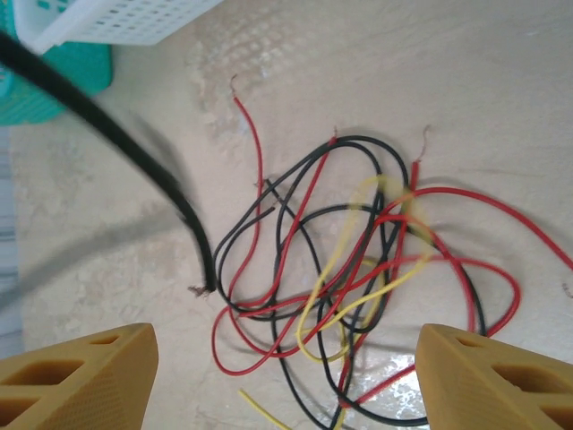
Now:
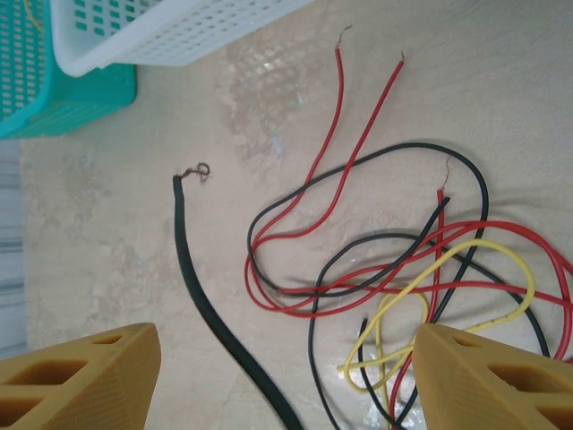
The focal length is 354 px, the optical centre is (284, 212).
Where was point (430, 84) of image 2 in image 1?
[388, 50]
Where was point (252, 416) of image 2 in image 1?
[227, 394]
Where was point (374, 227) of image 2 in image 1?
[336, 201]
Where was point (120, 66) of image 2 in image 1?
[91, 47]
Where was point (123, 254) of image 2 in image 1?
[105, 239]
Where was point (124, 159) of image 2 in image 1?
[103, 143]
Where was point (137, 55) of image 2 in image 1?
[100, 33]
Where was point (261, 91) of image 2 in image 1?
[228, 67]
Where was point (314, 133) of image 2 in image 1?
[278, 107]
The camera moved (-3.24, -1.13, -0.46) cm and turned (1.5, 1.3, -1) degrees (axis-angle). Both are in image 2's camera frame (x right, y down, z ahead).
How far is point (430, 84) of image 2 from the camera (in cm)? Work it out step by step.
Same point in image 1: (388, 50)
Lens distortion: small
Corrected for the turn = (388, 50) rotated by (-1.5, -1.3, 1) degrees = (381, 64)
Shift in x = 381 - 430 = -49 px
Pixels from centre = 381 - 284 = 97 px
Depth = (focal length * move right - pixels from centre * move ahead) / shift = (354 * (-3.24) - 97 * (-0.46)) / (-49) = (-1146.96 - (-44.62)) / (-49) = -1102.34 / (-49) = 22.5 cm
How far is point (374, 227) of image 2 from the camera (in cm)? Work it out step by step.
Same point in image 1: (336, 201)
Lens distortion: small
Corrected for the turn = (336, 201) rotated by (-1.5, -1.3, 1) degrees = (328, 211)
Shift in x = 328 - 374 = -46 px
Pixels from centre = 328 - 284 = 44 px
Depth = (focal length * move right - pixels from centre * move ahead) / shift = (354 * (-3.24) - 44 * (-0.46)) / (-46) = (-1146.96 - (-20.24)) / (-46) = -1126.72 / (-46) = 24.5 cm
